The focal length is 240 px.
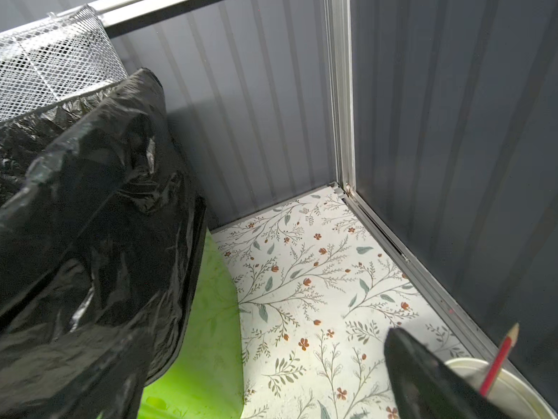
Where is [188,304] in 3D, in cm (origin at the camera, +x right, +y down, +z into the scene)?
(-9.0, 8.8, 23.5)

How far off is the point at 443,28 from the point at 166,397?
1.505 ft

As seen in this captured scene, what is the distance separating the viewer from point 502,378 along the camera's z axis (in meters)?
0.237

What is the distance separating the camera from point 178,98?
1.500ft

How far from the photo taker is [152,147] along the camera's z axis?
7.16 inches

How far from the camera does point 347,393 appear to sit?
0.339 metres

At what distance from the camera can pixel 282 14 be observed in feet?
1.406

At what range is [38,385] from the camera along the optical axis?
0.446ft

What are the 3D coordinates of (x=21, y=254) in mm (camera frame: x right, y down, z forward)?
(-100, 16, 89)

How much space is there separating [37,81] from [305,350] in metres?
0.565

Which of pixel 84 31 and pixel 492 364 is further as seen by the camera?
pixel 84 31

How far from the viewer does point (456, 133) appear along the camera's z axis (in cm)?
30.7

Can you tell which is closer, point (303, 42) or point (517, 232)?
point (517, 232)

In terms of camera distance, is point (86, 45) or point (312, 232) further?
point (312, 232)

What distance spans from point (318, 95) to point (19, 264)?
1.795 ft

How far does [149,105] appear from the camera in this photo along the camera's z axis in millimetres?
195

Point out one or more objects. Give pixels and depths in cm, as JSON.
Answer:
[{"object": "white cup", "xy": [494, 387], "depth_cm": 25.0}]

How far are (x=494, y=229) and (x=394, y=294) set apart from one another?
17.4 cm
